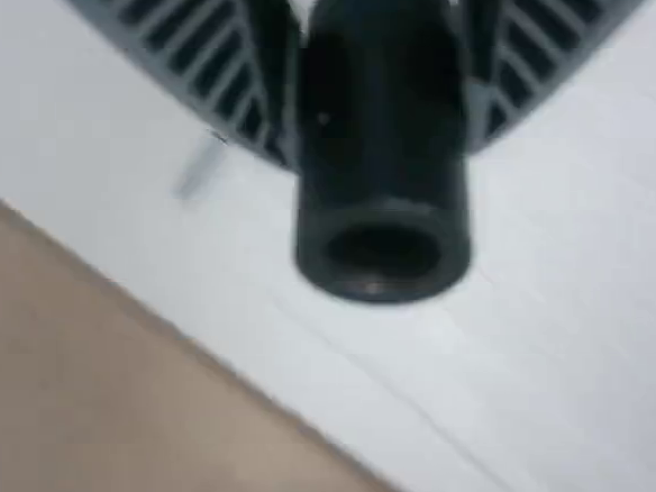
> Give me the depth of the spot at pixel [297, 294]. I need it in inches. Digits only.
13.2
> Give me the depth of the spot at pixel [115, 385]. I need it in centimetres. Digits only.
31.4
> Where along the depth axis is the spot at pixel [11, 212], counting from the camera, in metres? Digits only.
0.326
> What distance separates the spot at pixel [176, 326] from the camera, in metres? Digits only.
0.323
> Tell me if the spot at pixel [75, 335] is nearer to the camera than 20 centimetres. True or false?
false
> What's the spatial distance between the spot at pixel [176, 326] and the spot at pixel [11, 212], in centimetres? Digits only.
12.9
